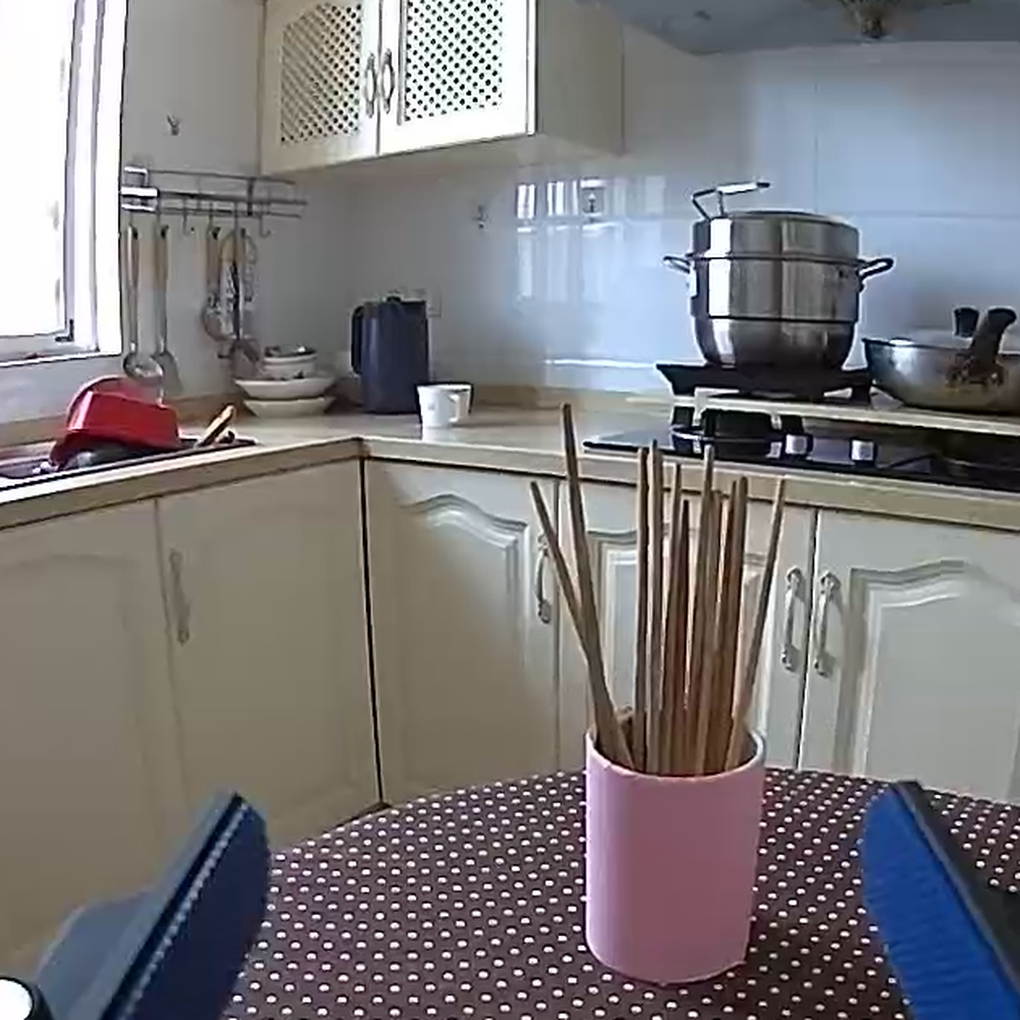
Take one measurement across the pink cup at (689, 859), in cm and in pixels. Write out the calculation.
Real size ≈ 7.9 cm
Endpoints: (586, 859), (758, 859)
Apparent size = 758 − 586 = 172 px
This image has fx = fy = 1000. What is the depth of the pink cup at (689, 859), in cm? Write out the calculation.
Distance = focal length × real size ÷ apparent size = 1000 × 7.9 ÷ 172 = 45.9 cm
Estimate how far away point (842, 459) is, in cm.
138.1
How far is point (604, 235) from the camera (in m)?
2.051
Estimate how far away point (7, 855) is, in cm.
120.4
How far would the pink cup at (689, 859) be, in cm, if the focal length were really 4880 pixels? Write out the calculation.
Distance = focal length × real size ÷ apparent size = 4880 × 7.9 ÷ 172 = 224.1 cm
